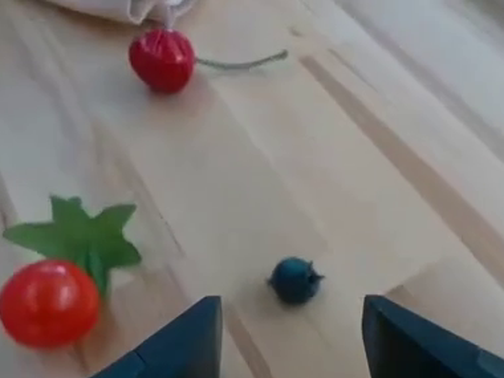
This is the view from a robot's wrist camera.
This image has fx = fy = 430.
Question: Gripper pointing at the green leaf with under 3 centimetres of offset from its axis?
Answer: no

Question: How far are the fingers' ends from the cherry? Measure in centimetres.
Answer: approx. 11.8 centimetres

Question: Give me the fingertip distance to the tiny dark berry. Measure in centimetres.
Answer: approx. 2.8 centimetres

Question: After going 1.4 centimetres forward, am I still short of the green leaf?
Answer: yes

